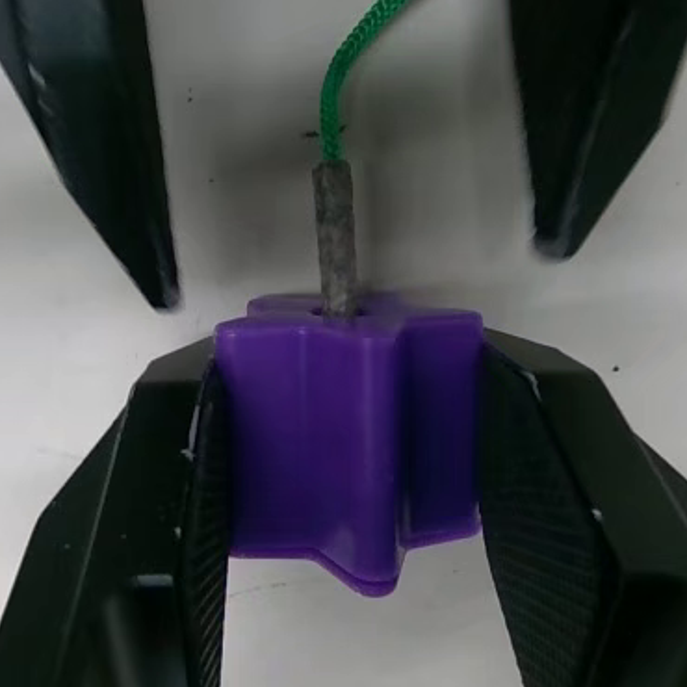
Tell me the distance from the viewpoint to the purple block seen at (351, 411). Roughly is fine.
approximately 8 cm
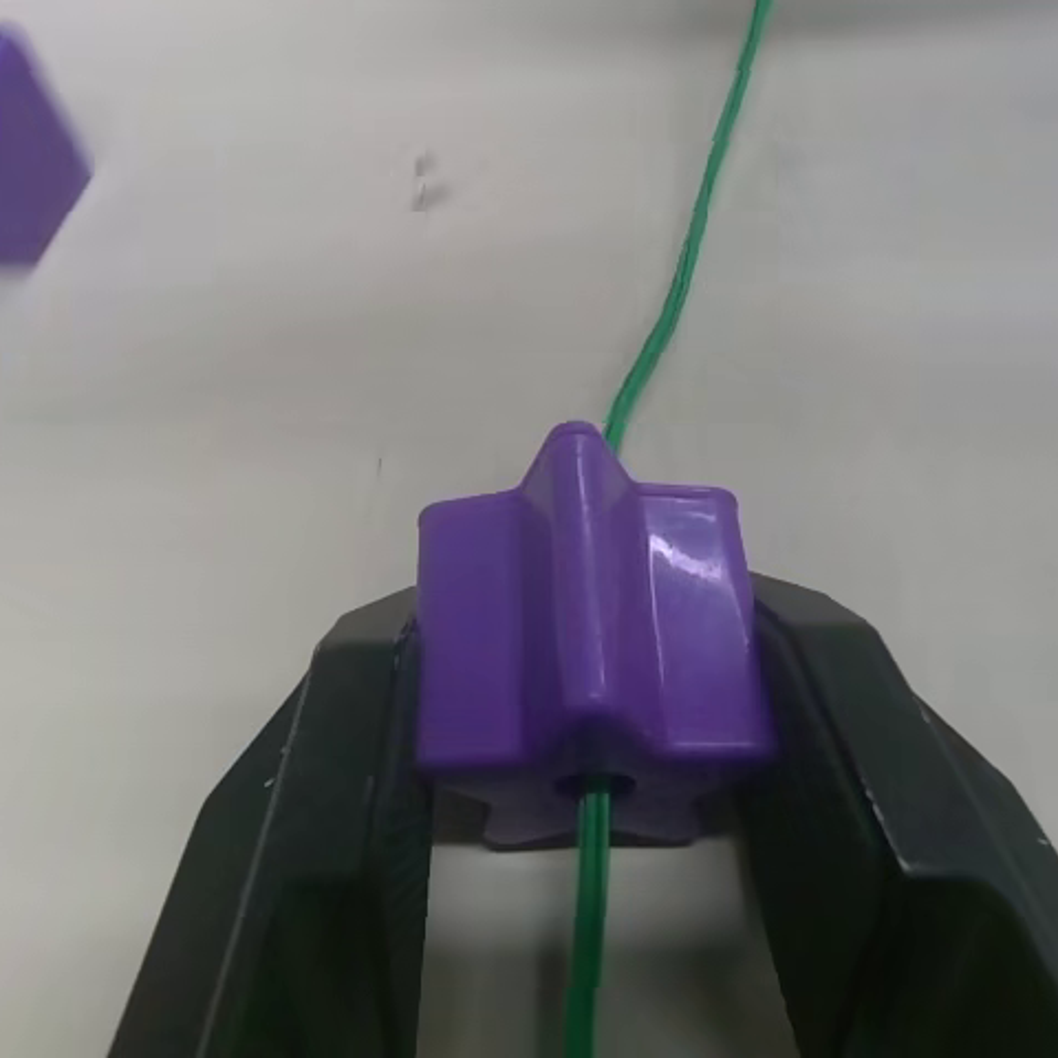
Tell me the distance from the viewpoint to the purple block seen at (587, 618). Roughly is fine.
approximately 7 cm
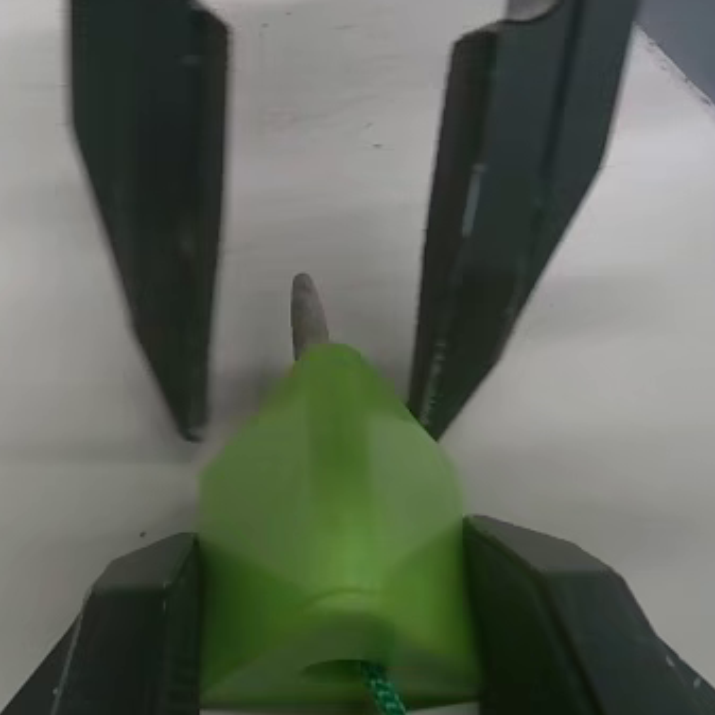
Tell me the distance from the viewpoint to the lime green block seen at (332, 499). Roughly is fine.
approximately 8 cm
